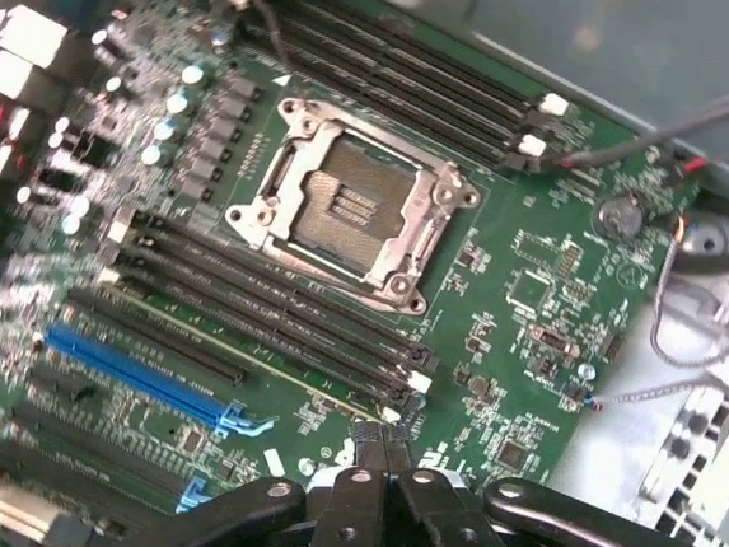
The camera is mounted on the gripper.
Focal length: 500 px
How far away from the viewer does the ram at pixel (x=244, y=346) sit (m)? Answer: About 0.236 metres.
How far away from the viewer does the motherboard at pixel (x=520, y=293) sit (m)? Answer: About 0.240 metres.
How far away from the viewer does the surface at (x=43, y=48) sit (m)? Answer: About 0.202 metres.
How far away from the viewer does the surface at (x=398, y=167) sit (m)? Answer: About 0.233 metres.
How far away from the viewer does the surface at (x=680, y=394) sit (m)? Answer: About 0.259 metres.
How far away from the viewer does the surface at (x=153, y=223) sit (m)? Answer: About 0.226 metres.
